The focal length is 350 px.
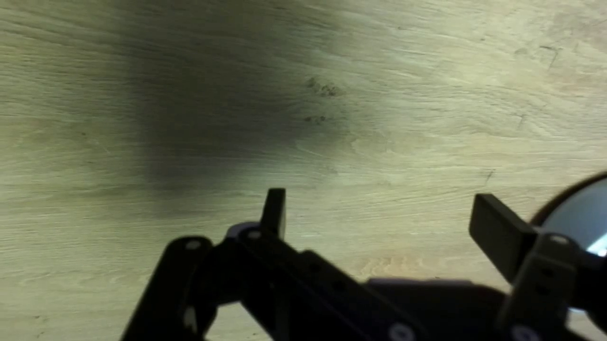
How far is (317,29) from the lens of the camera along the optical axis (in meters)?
0.192

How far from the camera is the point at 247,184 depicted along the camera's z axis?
0.244m

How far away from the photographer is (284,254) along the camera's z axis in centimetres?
10.1

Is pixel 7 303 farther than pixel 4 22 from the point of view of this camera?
Yes

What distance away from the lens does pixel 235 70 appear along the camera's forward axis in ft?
0.647

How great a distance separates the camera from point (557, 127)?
0.265 meters

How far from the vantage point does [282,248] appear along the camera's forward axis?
0.354 feet

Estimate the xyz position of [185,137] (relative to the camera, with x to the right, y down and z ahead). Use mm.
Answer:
(-74, -22, 215)

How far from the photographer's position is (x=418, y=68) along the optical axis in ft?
0.712

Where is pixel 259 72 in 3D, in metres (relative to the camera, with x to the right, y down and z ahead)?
(-0.027, -0.058, 0.200)

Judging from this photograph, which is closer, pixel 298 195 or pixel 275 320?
pixel 275 320

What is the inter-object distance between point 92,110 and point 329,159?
148mm

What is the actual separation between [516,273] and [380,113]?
13.1 cm

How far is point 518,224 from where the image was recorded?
0.126m

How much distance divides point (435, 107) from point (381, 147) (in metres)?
0.044

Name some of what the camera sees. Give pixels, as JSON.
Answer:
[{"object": "bowl", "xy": [581, 217]}]

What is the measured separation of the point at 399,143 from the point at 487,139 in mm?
70

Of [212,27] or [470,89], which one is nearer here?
[212,27]
